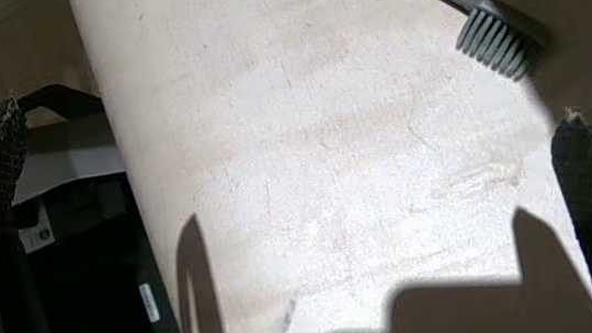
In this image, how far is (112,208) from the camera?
2.776 feet

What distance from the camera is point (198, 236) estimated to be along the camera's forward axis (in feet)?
0.721

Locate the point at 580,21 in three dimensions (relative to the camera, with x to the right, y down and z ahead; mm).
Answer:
(86, -45, 224)

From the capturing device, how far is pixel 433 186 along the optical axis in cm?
21.4

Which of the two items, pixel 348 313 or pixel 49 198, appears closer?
pixel 348 313

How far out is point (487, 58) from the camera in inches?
8.74

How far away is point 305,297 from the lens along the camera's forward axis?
0.210 metres

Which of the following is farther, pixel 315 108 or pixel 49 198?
pixel 49 198

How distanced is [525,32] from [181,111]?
0.109 meters

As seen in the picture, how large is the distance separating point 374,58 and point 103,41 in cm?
9.4

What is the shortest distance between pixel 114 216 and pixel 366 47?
668 mm

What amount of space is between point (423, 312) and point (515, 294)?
0.025 m

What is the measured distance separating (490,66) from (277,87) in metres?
0.065

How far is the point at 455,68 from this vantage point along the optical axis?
22.4cm

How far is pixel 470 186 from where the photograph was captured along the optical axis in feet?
0.699

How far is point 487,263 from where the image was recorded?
20.6 centimetres

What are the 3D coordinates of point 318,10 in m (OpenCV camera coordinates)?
(0.007, -0.051, 0.233)

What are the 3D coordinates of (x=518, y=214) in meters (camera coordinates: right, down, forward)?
(0.063, 0.013, 0.209)

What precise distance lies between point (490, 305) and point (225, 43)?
0.115 meters

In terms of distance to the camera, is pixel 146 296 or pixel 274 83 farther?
pixel 146 296

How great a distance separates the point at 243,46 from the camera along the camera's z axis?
0.232 metres
